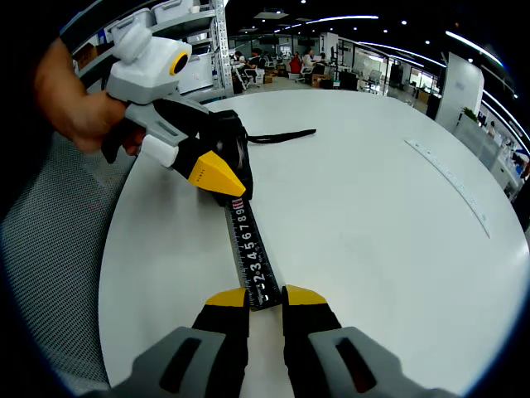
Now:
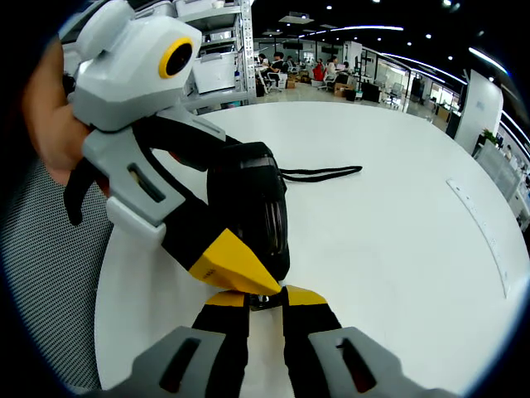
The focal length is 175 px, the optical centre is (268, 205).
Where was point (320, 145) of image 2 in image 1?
[284, 120]
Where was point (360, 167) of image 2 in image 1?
[315, 131]
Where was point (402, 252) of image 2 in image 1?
[351, 181]
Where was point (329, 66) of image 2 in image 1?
[305, 58]
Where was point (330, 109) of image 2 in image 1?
[298, 95]
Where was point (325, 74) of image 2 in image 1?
[301, 66]
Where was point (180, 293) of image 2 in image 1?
[177, 220]
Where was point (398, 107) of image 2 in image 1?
[377, 93]
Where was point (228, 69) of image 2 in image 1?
[206, 69]
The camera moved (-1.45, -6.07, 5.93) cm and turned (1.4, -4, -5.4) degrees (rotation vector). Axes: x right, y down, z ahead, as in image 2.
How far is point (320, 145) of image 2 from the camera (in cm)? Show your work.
In image 1: (284, 120)
Lens distortion: too large to triangulate
Depth by eye ~ 26.9 cm
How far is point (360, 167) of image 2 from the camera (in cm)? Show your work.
In image 1: (315, 131)
Lens distortion: too large to triangulate
Depth by eye ~ 21.2 cm
